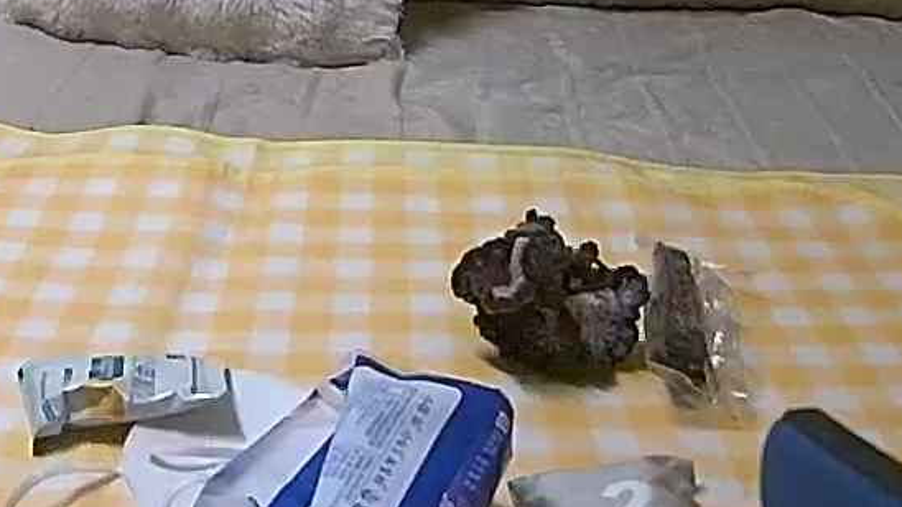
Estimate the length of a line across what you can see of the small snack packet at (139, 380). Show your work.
Actual size: about 8.5 cm
Opposite edges: (25, 407), (213, 363)
Size in the image = sqrt((213 - 25)^2 + (407 - 363)^2) = 193 px
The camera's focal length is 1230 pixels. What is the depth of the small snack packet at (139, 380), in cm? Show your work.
Depth = focal length * actual size / size in the image = 1230 * 8.5 / 193 = 54.2 cm
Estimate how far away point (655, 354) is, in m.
0.555
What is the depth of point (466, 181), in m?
0.754
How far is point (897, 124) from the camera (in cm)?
87.5
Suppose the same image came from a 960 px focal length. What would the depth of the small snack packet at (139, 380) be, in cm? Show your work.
Depth = focal length * actual size / size in the image = 960 * 8.5 / 193 = 42.3 cm
